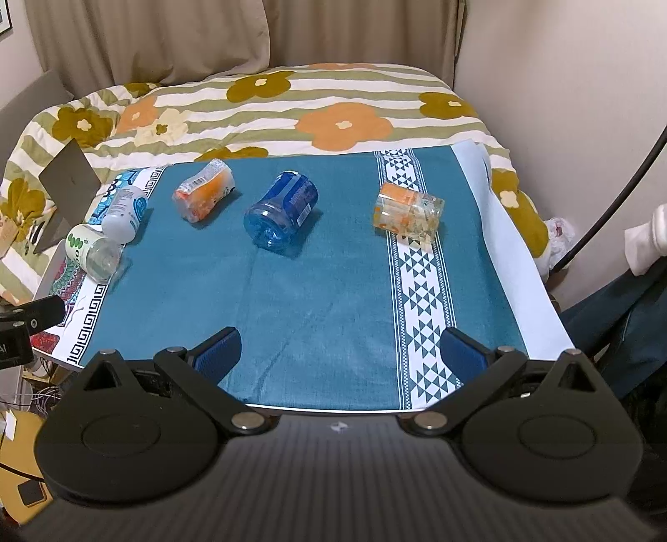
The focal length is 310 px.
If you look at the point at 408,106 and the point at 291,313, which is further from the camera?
the point at 408,106

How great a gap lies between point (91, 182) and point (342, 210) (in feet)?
2.936

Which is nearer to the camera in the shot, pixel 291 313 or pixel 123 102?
pixel 291 313

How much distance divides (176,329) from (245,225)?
0.497 ft

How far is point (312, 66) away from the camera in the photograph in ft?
3.708

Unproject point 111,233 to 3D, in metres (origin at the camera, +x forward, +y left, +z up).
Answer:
(0.352, 0.323, 0.041)

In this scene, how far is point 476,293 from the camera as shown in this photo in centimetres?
33.1

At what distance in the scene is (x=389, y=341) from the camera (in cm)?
30.9

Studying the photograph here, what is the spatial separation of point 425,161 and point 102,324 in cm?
54.1

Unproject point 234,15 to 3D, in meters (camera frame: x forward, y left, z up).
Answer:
(0.932, 0.434, 1.040)

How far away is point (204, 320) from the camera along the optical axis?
12.73 inches

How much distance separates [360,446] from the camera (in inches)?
1.95

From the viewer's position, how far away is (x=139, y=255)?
37.4cm

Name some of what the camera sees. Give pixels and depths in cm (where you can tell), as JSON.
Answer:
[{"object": "blue cup", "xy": [282, 217], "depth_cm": 34.3}, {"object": "orange-patterned clear cup", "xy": [408, 212]}, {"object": "white cup", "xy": [124, 212], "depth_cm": 36.5}, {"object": "black cable", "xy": [618, 200]}, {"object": "orange-labelled cup", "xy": [203, 195], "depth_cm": 38.3}, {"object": "wall", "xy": [562, 84], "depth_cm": 53.0}]

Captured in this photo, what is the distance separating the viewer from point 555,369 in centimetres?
6.6

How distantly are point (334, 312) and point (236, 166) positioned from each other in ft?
1.022

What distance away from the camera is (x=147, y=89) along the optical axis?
1.142 metres
